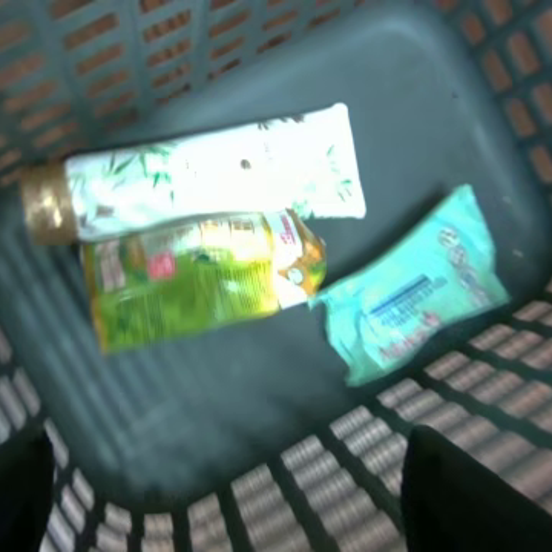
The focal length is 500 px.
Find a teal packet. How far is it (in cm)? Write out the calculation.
Pixel: (430, 284)
Endpoints: (328, 338), (490, 240)
Size in the image = √((490 − 328)² + (338 − 240)²) = 189 px
Real size ≈ 12.8 cm
Depth = focal length × real size ÷ size in the image = 500 × 12.8 ÷ 189 = 33.9 cm
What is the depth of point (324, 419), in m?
0.329
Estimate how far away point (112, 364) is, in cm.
32.5
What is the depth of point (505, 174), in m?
0.352
